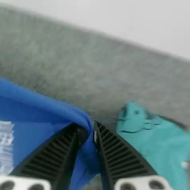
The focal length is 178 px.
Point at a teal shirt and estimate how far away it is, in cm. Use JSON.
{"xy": [152, 140], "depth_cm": 33.4}
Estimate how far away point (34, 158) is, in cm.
8.9
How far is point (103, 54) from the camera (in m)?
0.457
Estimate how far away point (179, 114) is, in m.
0.440
